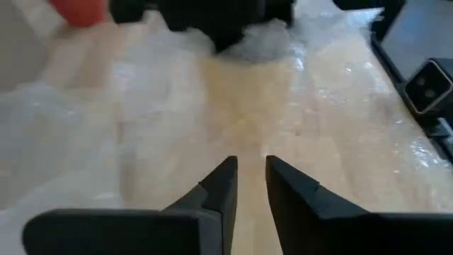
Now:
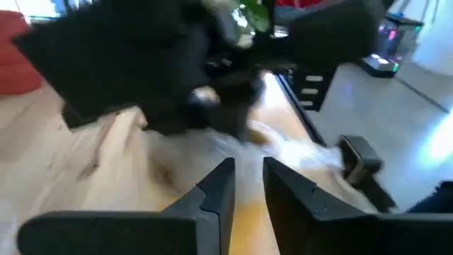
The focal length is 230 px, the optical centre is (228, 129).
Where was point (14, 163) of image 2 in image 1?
[100, 89]
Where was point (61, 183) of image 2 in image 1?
[142, 106]
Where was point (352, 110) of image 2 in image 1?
[416, 45]
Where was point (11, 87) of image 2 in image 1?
[80, 21]
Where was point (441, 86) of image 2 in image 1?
out of view
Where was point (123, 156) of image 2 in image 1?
[191, 83]
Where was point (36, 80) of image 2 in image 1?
[98, 13]
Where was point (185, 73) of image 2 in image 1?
moved
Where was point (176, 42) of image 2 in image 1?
moved
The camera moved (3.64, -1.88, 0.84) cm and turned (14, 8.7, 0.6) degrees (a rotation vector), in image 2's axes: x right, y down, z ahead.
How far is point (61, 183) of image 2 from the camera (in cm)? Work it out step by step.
Match in image 1: (142, 106)
Lens distortion: small
Without the rotation = (142, 106) rotated by (-14, -8.7, -0.6) degrees = (99, 164)
Parallax in x = 99 - 61 = 38 px
Pixels from centre = 99 - 228 = -129 px
Depth = (focal length · move right - pixels from centre · move ahead) / parallax = (230 · 3.64 - (-129) · 0.84) / 38 = (837.2 - (-108.36)) / 38 = 945.56 / 38 = 24.9 cm
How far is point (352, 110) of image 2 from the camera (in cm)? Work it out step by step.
Match in image 1: (416, 45)
Lens distortion: small
Without the rotation = (416, 45) rotated by (-14, -8.7, -0.6) degrees = (356, 108)
Parallax in x = 356 - 352 = 4 px, too small to triangulate
Depth ≈ 179.8 cm
